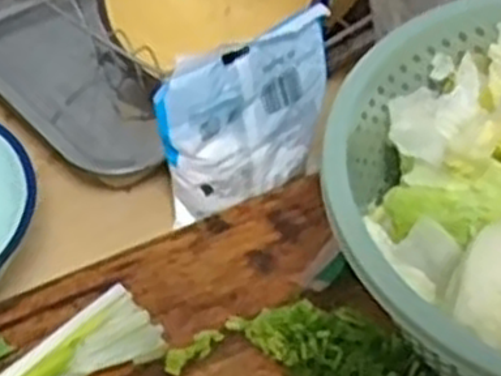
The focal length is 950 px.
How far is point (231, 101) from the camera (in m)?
0.570
